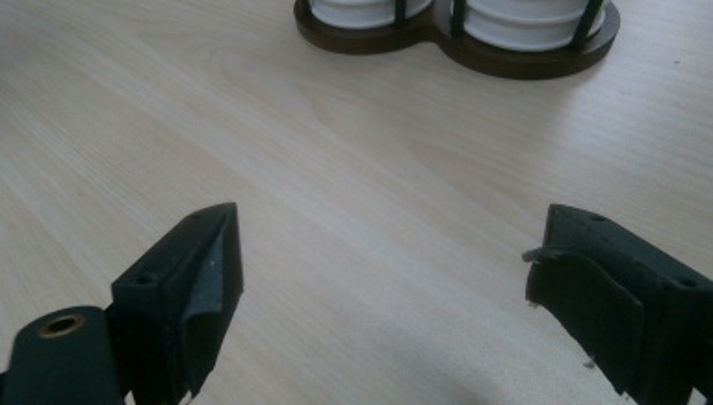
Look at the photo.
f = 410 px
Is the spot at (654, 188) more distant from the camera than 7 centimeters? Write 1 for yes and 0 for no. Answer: 1
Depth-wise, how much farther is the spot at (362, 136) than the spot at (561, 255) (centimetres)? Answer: 12.7 centimeters.
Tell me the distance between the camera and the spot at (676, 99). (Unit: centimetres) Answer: 20.6 centimeters.
